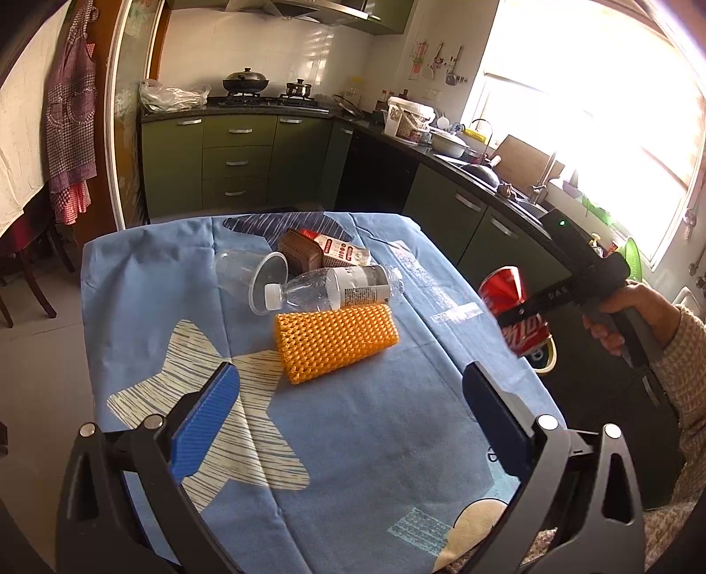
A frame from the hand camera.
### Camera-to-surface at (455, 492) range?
211 millimetres.

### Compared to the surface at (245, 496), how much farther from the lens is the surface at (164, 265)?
166 millimetres.

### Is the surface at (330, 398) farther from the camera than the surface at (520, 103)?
Nope.

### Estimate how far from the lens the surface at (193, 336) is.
278 millimetres.

